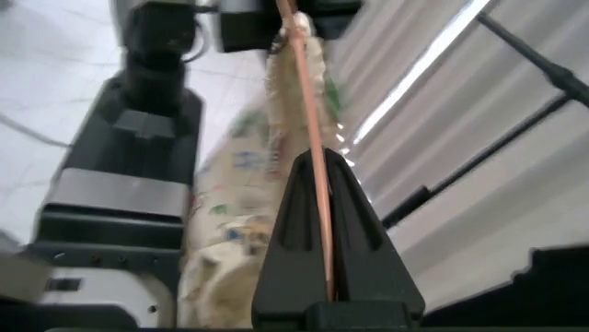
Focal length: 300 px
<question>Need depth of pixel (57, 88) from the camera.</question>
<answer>~1.30 m</answer>
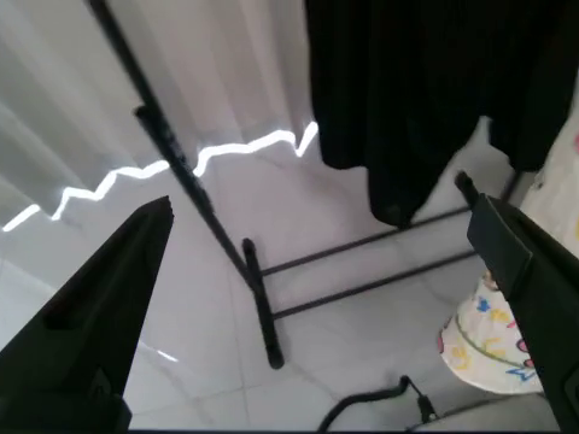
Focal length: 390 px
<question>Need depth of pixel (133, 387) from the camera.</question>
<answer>~1.06 m</answer>
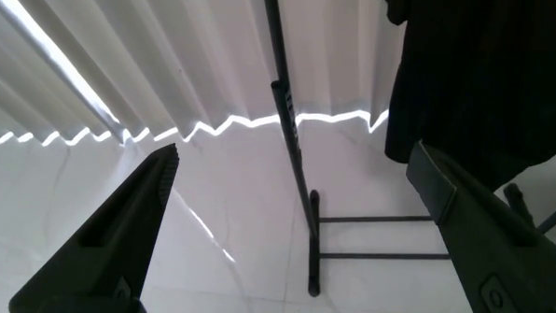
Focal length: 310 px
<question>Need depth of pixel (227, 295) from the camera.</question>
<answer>~1.07 m</answer>
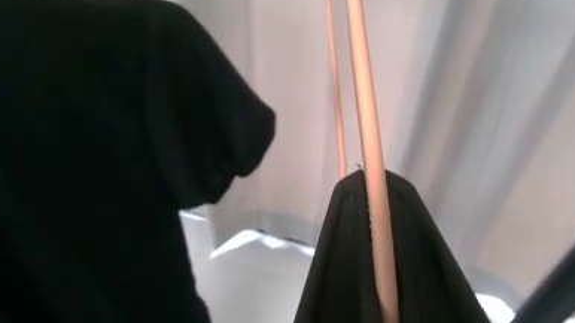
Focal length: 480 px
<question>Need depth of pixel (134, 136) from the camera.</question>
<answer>~0.41 m</answer>
